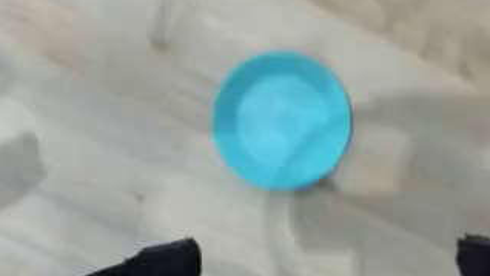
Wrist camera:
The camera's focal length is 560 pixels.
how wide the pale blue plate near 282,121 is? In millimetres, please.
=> 113mm
